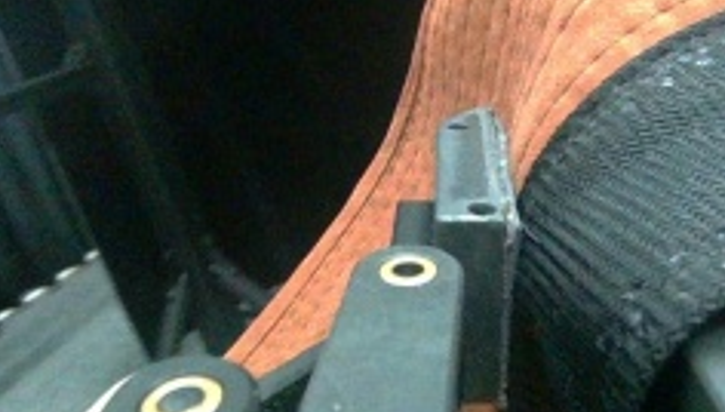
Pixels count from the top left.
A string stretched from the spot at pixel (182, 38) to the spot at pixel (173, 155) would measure 25 cm.
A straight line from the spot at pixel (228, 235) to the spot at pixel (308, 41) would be 55 cm long.
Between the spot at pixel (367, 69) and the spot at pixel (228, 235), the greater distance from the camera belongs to the spot at pixel (228, 235).
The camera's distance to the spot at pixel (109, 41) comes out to 133 cm.
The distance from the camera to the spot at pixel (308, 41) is 132 cm.
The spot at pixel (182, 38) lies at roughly 140 cm from the camera.
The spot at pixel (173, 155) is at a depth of 147 cm.
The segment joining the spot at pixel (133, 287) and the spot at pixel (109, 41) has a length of 53 cm.
